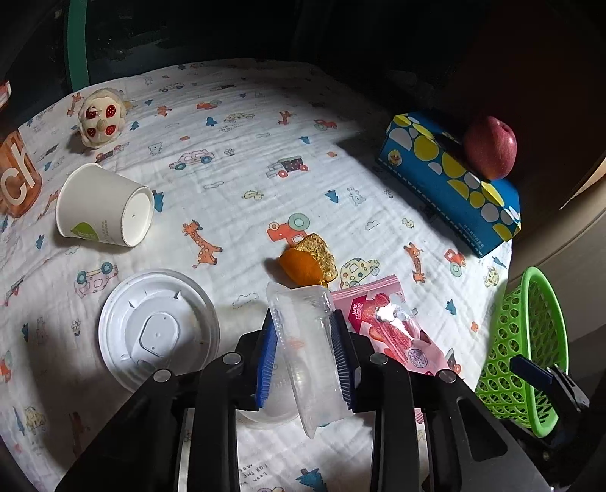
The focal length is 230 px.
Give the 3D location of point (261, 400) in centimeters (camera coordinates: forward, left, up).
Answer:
(6.2, 1.3, -4.4)

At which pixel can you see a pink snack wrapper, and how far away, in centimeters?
(386, 329), 17.7 centimeters

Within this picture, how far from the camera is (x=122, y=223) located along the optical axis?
135 millimetres

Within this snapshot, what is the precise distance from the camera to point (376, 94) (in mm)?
490

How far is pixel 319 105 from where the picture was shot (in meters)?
0.38

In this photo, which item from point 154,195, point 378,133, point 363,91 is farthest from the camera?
point 363,91

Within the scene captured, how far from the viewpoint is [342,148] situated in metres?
0.31

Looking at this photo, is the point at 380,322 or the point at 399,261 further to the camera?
the point at 399,261

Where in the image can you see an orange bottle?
[14,178]

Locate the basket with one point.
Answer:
(530, 352)

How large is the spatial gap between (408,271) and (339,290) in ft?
0.28

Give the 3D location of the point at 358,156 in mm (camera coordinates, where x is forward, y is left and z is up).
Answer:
(312, -82, 149)

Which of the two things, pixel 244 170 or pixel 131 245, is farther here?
pixel 244 170

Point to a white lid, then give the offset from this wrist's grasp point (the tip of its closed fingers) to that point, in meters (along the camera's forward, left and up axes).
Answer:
(159, 333), offset (0.015, 0.107, -0.023)

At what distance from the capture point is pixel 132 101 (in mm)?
281

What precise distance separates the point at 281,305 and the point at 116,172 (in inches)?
10.44

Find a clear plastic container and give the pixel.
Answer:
(308, 347)

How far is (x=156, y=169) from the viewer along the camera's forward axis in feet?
0.71

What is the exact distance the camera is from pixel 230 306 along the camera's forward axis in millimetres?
172

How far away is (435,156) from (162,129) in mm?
374

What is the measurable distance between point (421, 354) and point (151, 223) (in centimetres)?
26.9

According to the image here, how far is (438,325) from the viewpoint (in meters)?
0.20

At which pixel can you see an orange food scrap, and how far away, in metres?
[308,261], 0.181 metres
